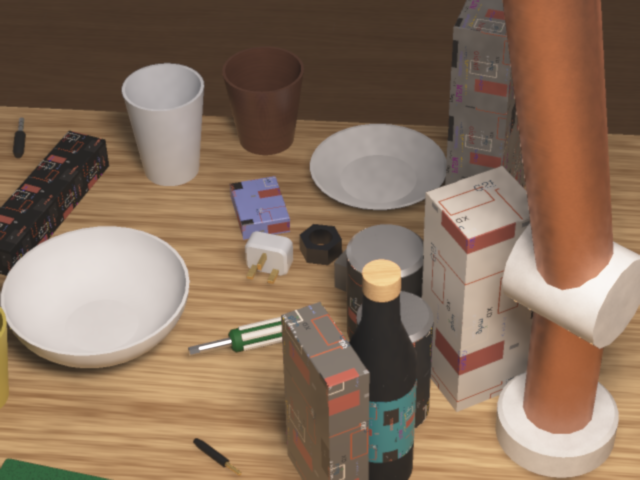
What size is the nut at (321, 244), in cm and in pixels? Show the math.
Real span: about 4.2 cm
Opposite edges: (300, 244), (341, 244)
Span in the image = 341 - 300 = 41 px
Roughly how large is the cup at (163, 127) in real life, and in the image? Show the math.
Real span: about 13.0 cm
Opposite edges: (163, 64), (163, 185)
Span in the image = 185 - 64 = 121 px
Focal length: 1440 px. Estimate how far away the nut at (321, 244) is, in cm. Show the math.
Distance = focal length * real span / span in the image = 1440 * 4.2 / 41 = 147.5 cm
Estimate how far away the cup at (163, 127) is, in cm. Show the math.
Distance = focal length * real span / span in the image = 1440 * 13.0 / 121 = 154.7 cm
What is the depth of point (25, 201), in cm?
148.6
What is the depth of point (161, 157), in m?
1.530
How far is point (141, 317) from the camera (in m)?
1.404
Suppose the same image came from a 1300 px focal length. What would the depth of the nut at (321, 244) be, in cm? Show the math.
Distance = focal length * real span / span in the image = 1300 * 4.2 / 41 = 133.2 cm
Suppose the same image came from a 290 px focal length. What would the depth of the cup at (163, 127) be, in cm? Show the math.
Distance = focal length * real span / span in the image = 290 * 13.0 / 121 = 31.2 cm
